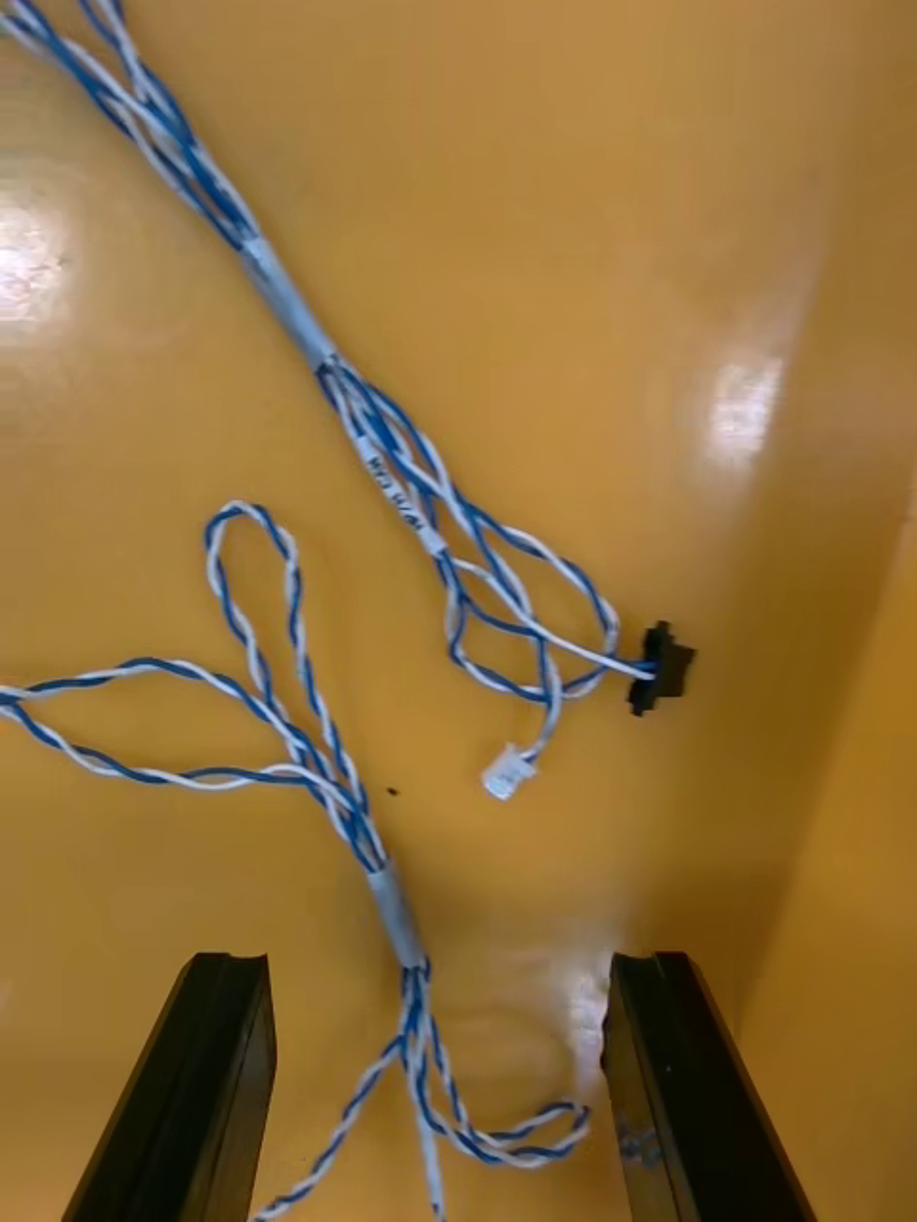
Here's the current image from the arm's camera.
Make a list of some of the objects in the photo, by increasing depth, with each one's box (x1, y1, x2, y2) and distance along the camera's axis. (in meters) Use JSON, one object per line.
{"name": "blue white twisted cable", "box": [0, 0, 653, 798], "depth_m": 0.117}
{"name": "blue white twisted cable", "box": [0, 500, 588, 1222], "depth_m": 0.123}

